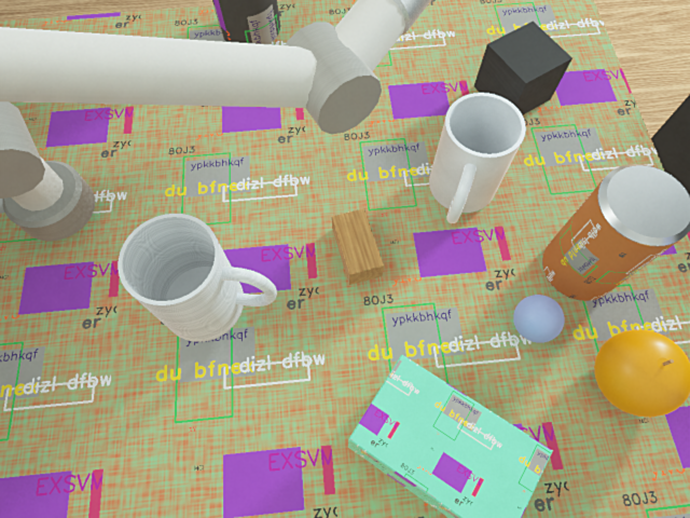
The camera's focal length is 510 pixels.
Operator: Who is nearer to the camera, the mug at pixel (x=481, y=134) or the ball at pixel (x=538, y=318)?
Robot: ball
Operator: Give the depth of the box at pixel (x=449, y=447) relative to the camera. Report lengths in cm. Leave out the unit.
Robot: 33.7
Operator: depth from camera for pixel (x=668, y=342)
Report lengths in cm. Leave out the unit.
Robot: 38.6
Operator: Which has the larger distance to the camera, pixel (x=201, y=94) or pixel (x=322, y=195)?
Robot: pixel (x=322, y=195)
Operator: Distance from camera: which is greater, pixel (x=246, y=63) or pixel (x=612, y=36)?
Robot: pixel (x=612, y=36)
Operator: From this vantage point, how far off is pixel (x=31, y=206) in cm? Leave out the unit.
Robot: 44.9
